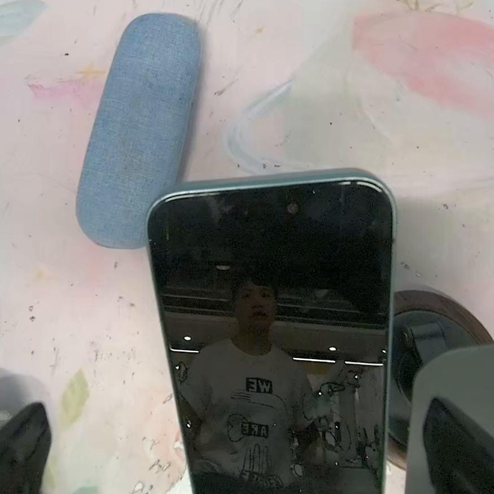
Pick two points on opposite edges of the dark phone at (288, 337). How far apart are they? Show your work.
Actual size ≈ 6.8 cm
Opposite edges: (165, 340), (388, 336)
Apparent size = √((388 - 165)² + (340 - 336)²) = 223 px
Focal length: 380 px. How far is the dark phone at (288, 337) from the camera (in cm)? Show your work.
Distance from the camera = focal length × actual size / apparent size = 380 × 6.8 / 223 = 11.6 cm
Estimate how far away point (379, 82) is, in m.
0.28
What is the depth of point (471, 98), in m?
0.28
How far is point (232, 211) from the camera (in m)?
0.10
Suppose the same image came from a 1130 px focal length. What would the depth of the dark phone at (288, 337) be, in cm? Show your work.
Distance from the camera = focal length × actual size / apparent size = 1130 × 6.8 / 223 = 34.5 cm
